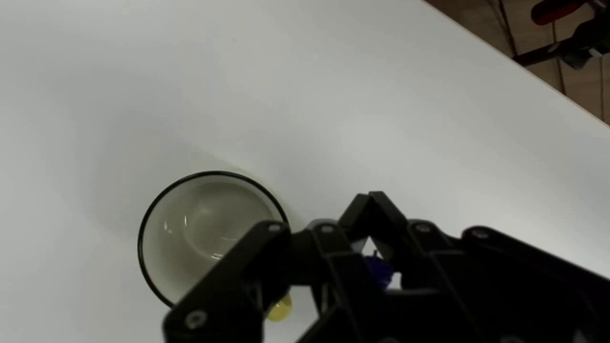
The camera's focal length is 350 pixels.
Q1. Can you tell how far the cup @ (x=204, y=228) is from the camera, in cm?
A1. approximately 30.4 cm

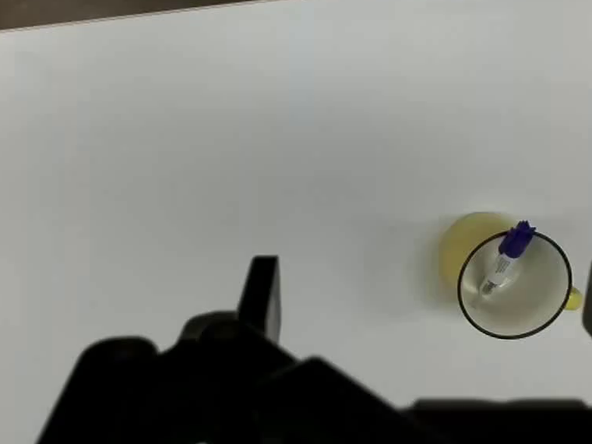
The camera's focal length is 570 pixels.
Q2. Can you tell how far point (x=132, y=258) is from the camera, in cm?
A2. approximately 55.1 cm

